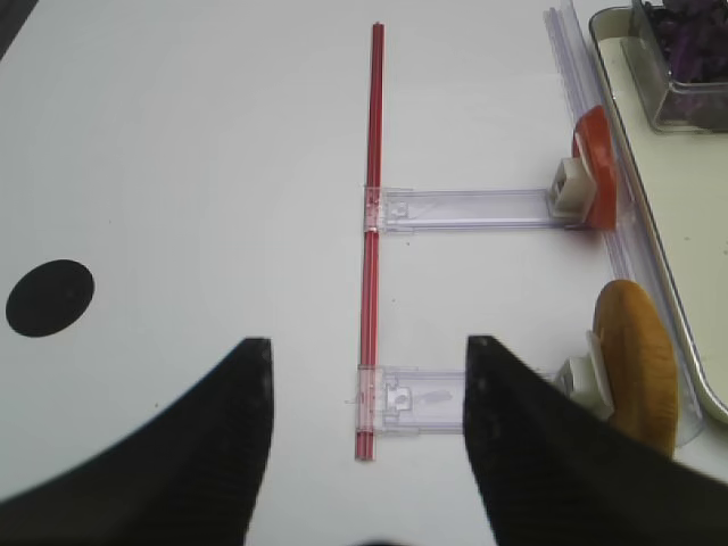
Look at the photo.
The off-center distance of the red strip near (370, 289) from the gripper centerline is 0.5 cm right.
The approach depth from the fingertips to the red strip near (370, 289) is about 23.5 cm.
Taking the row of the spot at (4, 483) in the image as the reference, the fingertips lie above it.
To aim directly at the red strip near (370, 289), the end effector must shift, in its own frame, down.
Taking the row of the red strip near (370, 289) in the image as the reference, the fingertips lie below it.
